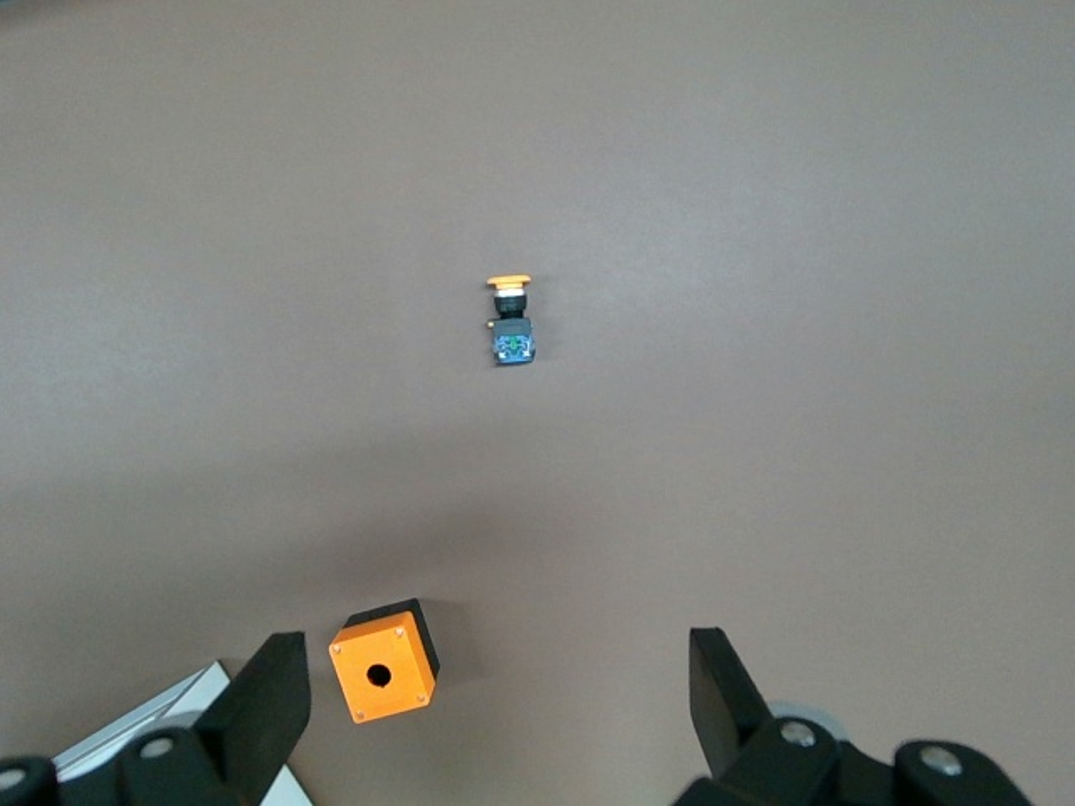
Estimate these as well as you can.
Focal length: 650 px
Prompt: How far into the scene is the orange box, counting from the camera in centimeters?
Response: ~57.2 cm

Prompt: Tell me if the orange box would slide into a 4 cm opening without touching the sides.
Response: no

